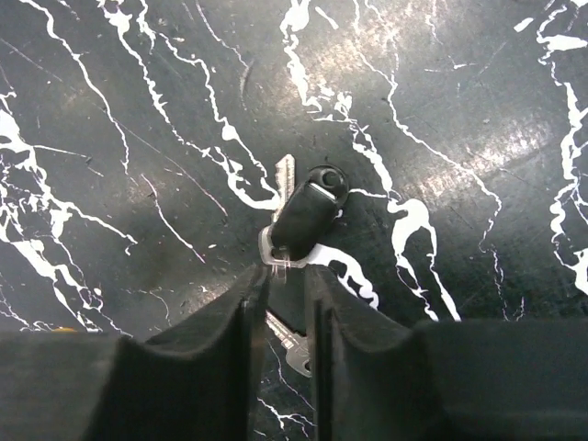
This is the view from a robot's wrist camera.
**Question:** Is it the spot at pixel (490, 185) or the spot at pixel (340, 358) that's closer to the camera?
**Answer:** spot at pixel (340, 358)

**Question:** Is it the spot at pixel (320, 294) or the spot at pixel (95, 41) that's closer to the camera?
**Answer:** spot at pixel (320, 294)

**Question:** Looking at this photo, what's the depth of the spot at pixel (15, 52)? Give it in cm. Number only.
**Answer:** 17.4

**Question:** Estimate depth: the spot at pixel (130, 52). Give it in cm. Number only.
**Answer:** 16.4

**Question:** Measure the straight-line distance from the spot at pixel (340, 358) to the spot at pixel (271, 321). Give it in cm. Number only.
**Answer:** 11.5

